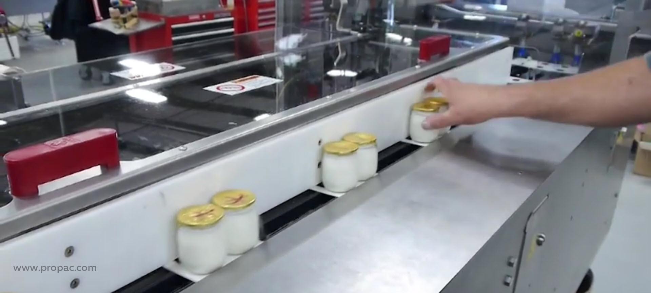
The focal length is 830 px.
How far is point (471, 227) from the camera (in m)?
1.26
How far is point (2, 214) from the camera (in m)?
0.95
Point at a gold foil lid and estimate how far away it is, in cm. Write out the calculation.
Pixel: (200, 216)
Edges: (176, 218), (223, 213)
Apparent size = √((223 - 176)² + (218 - 213)²) = 47 px
Actual size ≈ 6.1 cm
Distance from the camera = focal length × actual size / apparent size = 830 × 6.1 / 47 = 107.7 cm
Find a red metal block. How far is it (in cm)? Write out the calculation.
Pixel: (60, 160)
Edges: (8, 177), (117, 140)
Apparent size = √((117 - 8)² + (177 - 140)²) = 115 px
Actual size ≈ 13.7 cm
Distance from the camera = focal length × actual size / apparent size = 830 × 13.7 / 115 = 98.9 cm
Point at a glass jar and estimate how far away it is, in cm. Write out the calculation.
Pixel: (201, 238)
Edges: (200, 205), (202, 274)
Apparent size = √((202 - 200)² + (274 - 205)²) = 69 px
Actual size ≈ 8.9 cm
Distance from the camera = focal length × actual size / apparent size = 830 × 8.9 / 69 = 107.1 cm
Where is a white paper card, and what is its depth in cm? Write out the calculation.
Pixel: (148, 71)
Edges: (112, 74), (184, 67)
Apparent size = √((184 - 112)² + (74 - 67)²) = 72 px
Actual size ≈ 14.0 cm
Distance from the camera = focal length × actual size / apparent size = 830 × 14.0 / 72 = 161.4 cm
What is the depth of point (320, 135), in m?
1.34
